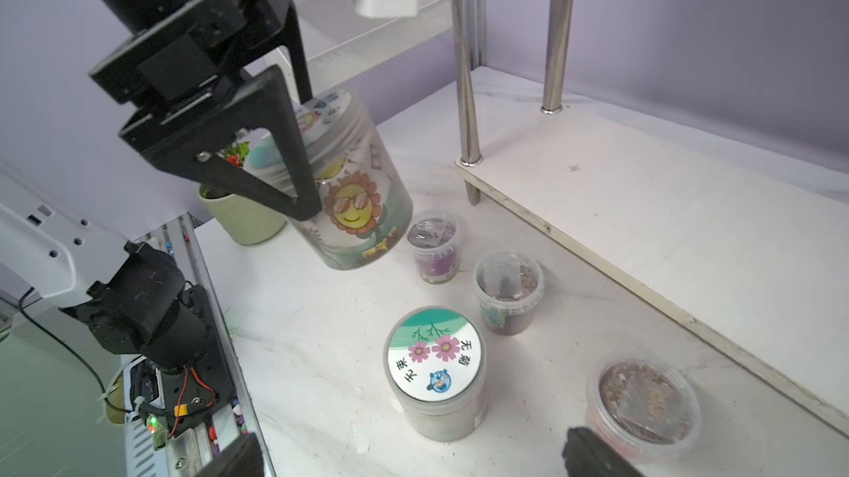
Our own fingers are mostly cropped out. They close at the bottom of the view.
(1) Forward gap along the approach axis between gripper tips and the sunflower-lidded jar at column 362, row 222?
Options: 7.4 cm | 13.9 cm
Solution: 13.9 cm
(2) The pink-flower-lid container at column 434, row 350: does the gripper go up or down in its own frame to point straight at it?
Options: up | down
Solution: down
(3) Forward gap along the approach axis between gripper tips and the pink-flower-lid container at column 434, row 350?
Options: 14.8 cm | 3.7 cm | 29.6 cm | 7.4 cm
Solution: 14.8 cm
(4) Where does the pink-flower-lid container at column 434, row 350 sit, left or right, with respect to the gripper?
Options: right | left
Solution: right
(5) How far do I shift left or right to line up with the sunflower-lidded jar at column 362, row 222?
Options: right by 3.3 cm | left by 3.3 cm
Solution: left by 3.3 cm
